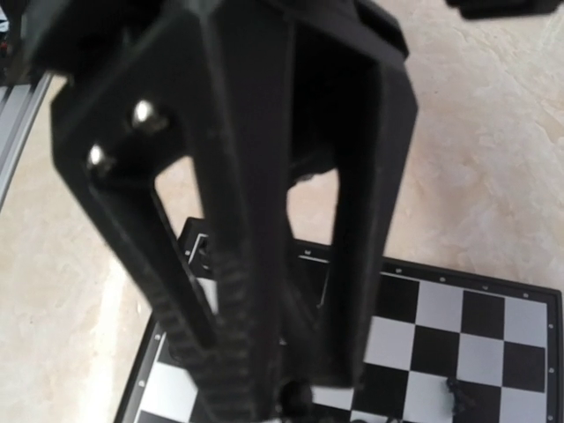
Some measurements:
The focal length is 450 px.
The depth of point <127, 359> is 29.4 centimeters.
Point <239, 33> appears at a camera distance of 7.0 centimeters.
Point <304, 135> lies at roughly 12.2 centimeters from the camera.
The depth of point <543, 186> minus the depth of point <171, 26> comes out to 29.2 centimeters.
From the viewpoint of this photo, point <332, 45> is 9.5 centimeters away.
Looking through the camera, point <330, 325> is about 11.0 centimeters away.
